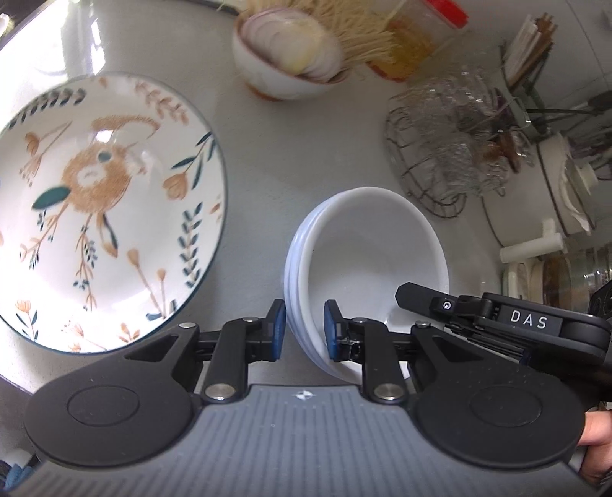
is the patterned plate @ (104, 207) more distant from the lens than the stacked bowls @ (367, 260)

no

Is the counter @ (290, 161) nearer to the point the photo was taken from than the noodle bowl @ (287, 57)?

no

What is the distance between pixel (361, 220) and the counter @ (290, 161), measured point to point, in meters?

It's about 0.107 m.

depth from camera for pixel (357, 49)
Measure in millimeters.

I'd say 219 mm.

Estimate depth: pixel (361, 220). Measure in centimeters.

I'd say 18.3 cm.

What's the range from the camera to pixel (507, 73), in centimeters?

That's 30.1 cm.

